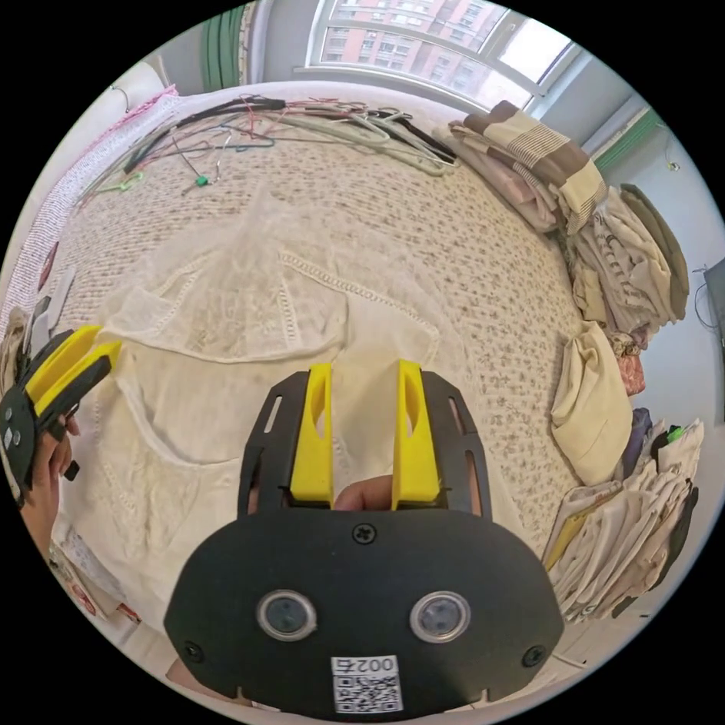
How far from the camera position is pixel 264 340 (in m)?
0.197

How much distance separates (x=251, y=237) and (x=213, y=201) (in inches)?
5.25

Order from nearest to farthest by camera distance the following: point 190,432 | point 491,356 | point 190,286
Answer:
1. point 190,432
2. point 190,286
3. point 491,356

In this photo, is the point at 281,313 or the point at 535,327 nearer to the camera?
the point at 281,313

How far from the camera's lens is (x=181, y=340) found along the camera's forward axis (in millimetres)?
174

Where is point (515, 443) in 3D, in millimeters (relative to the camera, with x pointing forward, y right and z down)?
(234, 206, 108)

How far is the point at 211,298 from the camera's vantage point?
0.656 ft

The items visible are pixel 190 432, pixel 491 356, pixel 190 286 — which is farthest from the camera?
pixel 491 356

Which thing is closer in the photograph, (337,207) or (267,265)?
(267,265)

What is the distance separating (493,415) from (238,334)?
30.7cm

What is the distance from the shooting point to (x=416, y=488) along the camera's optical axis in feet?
0.194

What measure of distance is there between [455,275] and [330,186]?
240 millimetres

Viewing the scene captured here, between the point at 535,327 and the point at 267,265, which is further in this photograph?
the point at 535,327

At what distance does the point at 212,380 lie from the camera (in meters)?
0.179

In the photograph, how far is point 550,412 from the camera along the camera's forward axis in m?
0.243

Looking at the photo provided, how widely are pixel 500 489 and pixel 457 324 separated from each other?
0.719 feet

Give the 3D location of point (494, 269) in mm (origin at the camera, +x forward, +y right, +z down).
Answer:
(300, 218, -155)

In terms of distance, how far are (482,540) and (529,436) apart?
0.291 meters

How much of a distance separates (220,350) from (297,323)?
3.26 inches

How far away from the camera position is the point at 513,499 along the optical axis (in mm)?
213

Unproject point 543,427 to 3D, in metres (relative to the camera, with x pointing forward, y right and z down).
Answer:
(0.250, 0.276, 0.096)

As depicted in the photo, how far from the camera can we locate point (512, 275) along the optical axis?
30.6 cm

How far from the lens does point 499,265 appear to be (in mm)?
305
